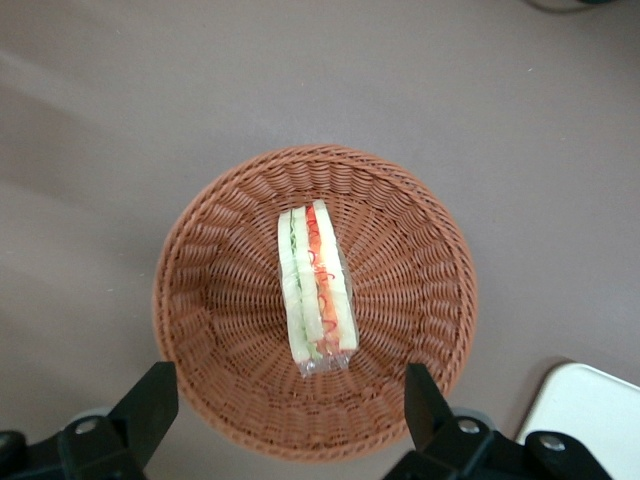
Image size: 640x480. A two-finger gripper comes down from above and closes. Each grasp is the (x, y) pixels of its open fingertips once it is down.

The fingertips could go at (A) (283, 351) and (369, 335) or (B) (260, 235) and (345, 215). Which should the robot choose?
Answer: A

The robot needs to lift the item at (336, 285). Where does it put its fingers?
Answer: [[276, 307], [360, 296]]

